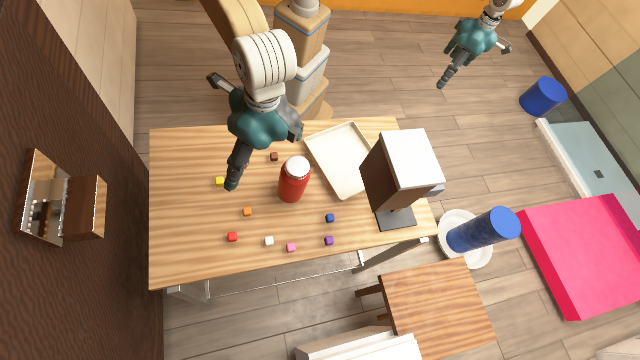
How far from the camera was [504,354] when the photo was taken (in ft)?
5.522

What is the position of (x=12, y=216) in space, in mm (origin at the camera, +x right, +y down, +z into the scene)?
(-547, 65, 523)

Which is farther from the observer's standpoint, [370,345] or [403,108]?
[403,108]

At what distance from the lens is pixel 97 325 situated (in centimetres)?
77.3

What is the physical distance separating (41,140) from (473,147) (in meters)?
2.494

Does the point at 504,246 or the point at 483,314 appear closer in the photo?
the point at 483,314

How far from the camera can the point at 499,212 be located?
1.586 metres

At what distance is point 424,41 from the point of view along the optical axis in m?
2.790

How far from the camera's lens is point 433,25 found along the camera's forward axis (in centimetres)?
293.5

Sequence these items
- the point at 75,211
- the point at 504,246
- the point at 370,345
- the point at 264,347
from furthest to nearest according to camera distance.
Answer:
the point at 504,246 > the point at 264,347 > the point at 370,345 > the point at 75,211

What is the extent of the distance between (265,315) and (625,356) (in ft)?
6.663

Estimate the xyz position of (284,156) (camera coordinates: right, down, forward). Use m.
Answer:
(-0.122, -0.081, 1.012)

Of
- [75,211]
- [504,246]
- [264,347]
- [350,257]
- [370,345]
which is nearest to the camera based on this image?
[75,211]

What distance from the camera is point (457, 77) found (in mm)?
2665

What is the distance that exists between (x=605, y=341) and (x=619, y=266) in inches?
19.43

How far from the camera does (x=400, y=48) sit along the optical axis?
8.753 feet

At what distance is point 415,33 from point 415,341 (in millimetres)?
2691

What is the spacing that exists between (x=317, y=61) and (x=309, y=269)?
1.098 meters

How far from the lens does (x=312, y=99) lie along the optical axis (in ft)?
5.172

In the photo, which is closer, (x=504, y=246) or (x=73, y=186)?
(x=73, y=186)

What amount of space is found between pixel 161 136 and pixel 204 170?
7.22 inches

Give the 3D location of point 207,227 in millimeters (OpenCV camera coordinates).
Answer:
(-328, 138, 856)

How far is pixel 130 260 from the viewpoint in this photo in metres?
1.055
